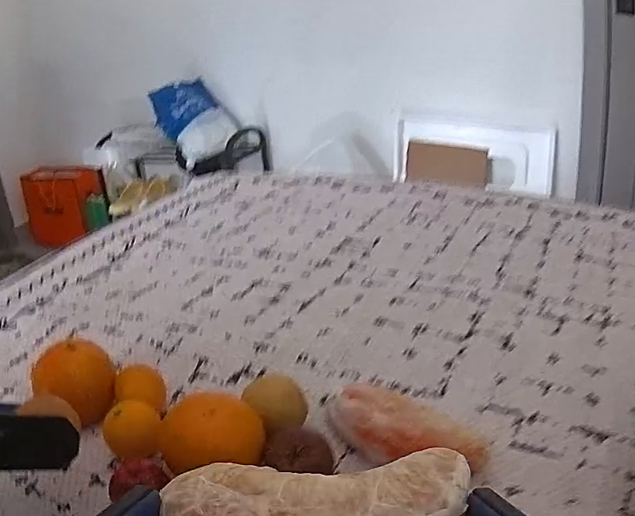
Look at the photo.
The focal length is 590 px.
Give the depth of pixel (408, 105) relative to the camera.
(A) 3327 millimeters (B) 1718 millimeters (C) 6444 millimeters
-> B
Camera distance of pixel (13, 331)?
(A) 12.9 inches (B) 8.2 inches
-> A
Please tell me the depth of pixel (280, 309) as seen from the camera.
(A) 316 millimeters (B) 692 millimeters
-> A
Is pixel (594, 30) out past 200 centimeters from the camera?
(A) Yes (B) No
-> B
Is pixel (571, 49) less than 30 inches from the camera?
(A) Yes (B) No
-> B
